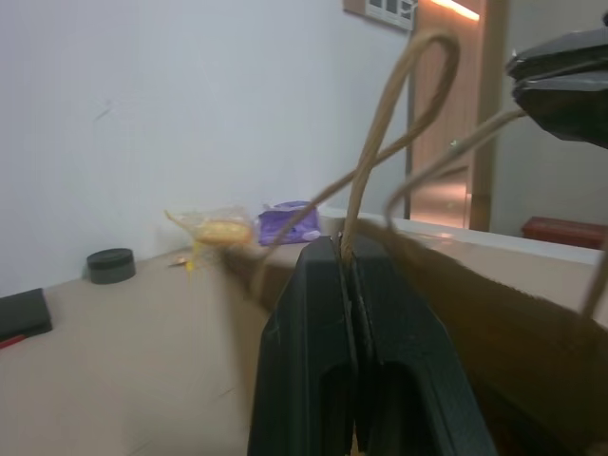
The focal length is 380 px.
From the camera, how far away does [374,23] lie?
1066 millimetres

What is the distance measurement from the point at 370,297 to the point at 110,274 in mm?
594

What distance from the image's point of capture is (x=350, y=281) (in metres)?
0.073

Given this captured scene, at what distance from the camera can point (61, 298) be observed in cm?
52.9

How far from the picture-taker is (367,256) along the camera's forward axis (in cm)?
7.8

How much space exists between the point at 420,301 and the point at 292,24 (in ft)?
3.004

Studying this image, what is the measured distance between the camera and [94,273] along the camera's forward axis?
1.873ft

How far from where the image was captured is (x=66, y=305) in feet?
1.667

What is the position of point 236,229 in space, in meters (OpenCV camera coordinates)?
(-0.119, 0.006, 0.651)

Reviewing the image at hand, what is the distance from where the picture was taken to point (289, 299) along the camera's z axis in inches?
2.74

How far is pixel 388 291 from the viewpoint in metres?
0.069

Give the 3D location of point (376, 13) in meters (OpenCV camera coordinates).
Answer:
(0.201, -0.594, 1.042)

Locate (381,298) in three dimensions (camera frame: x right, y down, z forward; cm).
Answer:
(1.4, 1.3, 6.7)

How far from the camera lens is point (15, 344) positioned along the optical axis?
41.7 centimetres

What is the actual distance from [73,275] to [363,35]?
0.922 meters

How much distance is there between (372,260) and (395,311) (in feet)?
0.046
